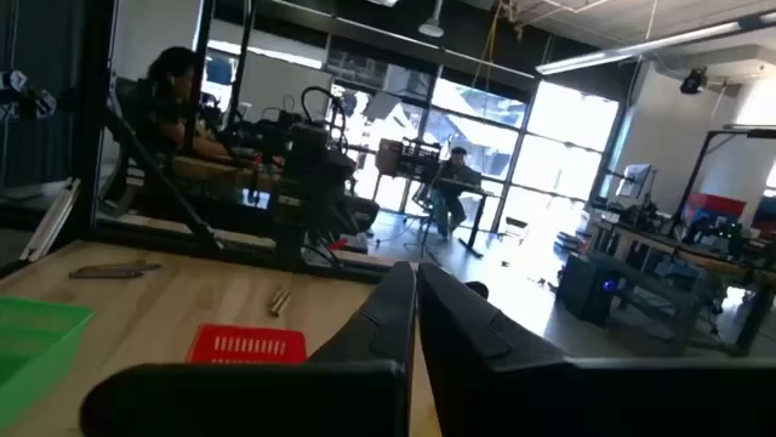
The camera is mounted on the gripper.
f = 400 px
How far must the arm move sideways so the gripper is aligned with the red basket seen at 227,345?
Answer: That's 0.180 m left.
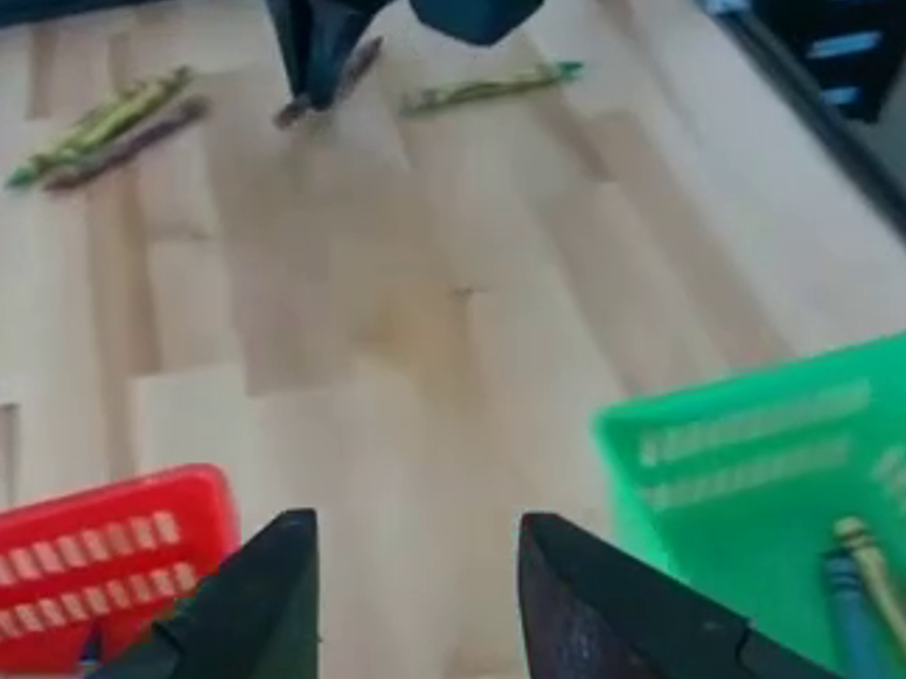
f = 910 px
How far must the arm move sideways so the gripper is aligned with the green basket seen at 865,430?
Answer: That's 0.155 m right.
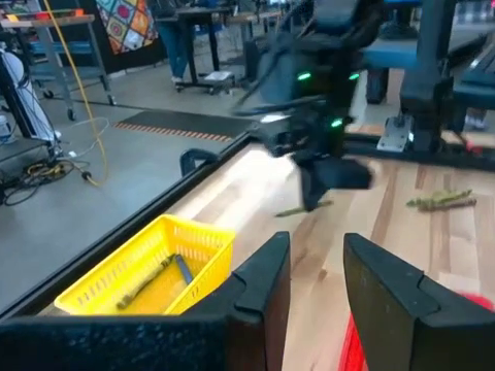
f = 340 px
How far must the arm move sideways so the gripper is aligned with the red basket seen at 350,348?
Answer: That's 0.038 m right.
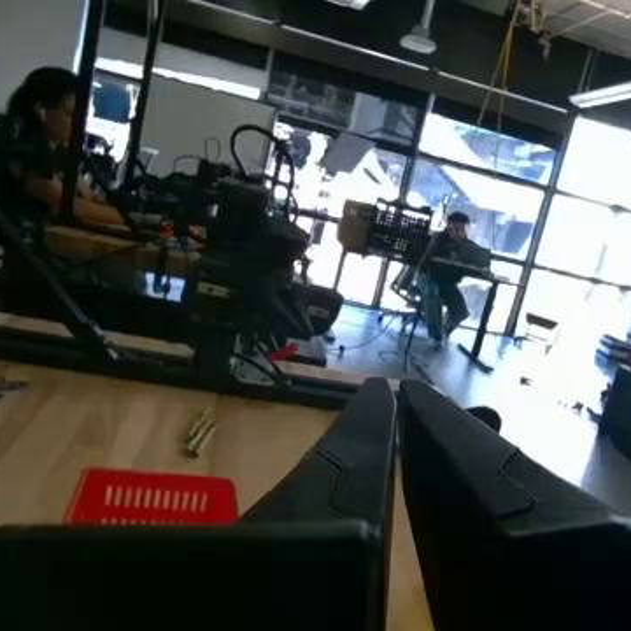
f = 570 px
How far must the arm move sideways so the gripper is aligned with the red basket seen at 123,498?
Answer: That's 0.180 m left.
